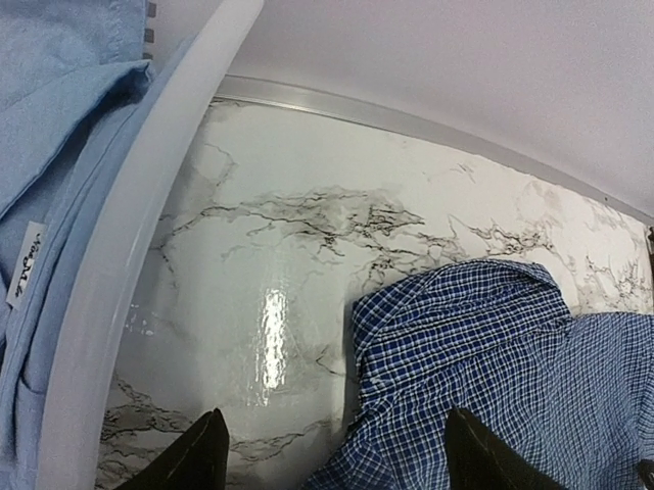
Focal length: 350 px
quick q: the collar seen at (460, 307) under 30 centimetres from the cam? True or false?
true

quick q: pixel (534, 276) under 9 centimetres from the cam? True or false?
false

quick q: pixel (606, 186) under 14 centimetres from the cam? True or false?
false

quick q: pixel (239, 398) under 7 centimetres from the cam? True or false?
false

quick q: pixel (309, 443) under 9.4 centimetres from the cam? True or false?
false

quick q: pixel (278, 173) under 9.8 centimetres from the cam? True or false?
false

